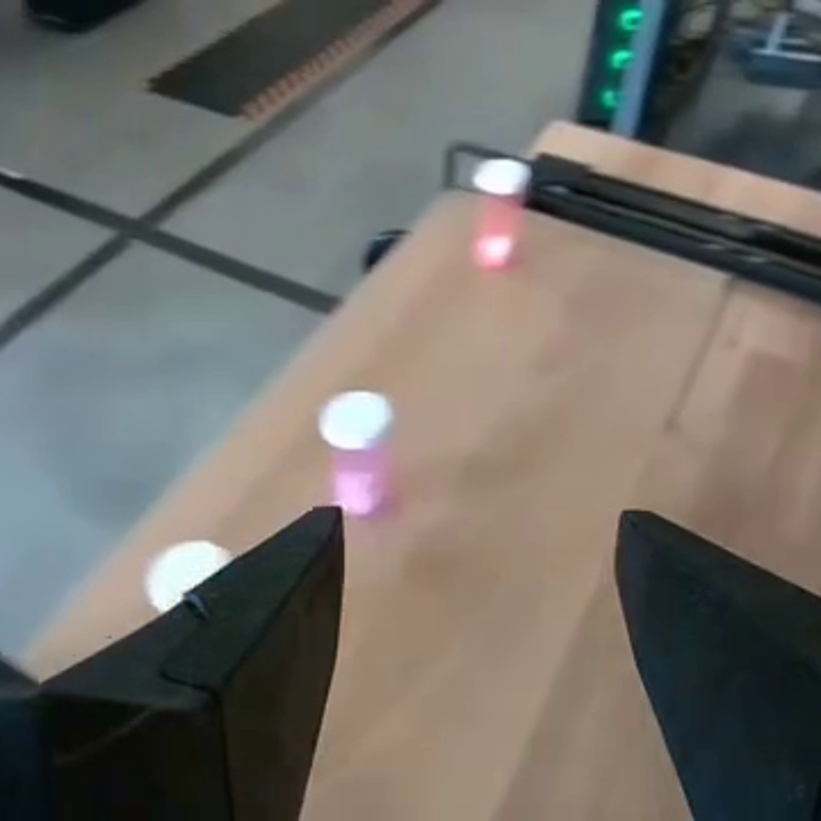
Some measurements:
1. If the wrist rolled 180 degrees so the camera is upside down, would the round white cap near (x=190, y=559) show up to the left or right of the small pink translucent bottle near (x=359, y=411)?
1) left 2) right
2) right
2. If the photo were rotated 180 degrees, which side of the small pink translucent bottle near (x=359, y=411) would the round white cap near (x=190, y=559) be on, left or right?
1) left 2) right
2) right
